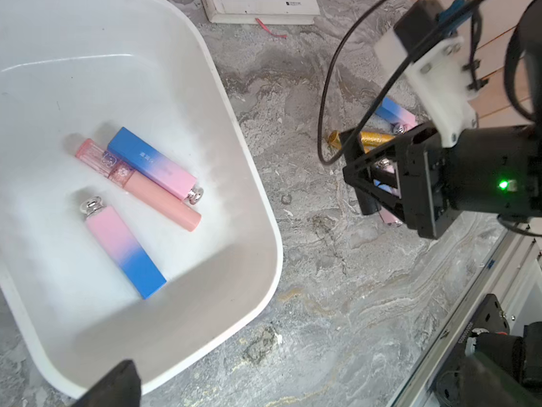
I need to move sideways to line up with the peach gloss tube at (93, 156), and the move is 15.7 cm to the left.
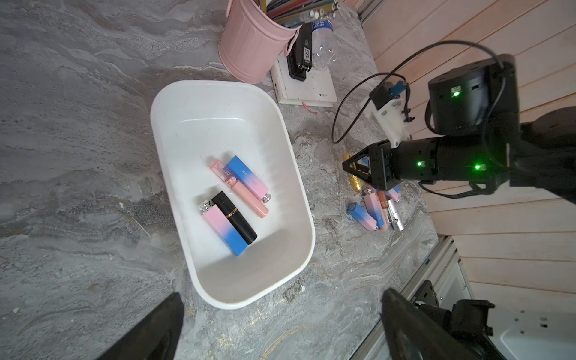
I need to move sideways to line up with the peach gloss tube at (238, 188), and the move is 6.2 cm to the left.
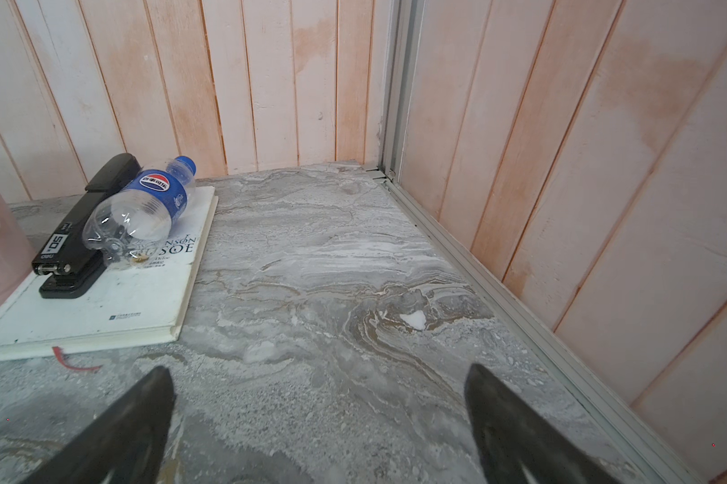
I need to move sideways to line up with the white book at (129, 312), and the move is 15.9 cm to the left.
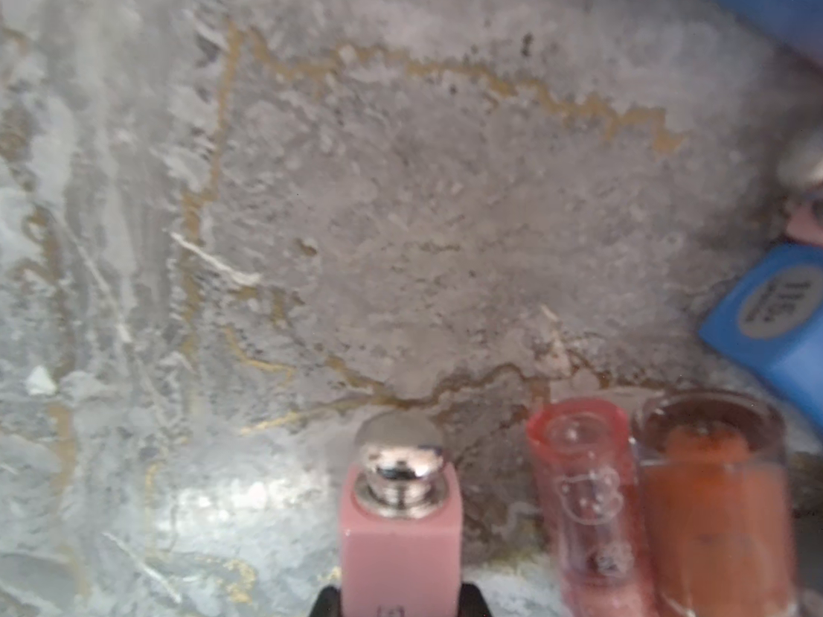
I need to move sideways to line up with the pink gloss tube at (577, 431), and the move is 3.0 cm to the right.
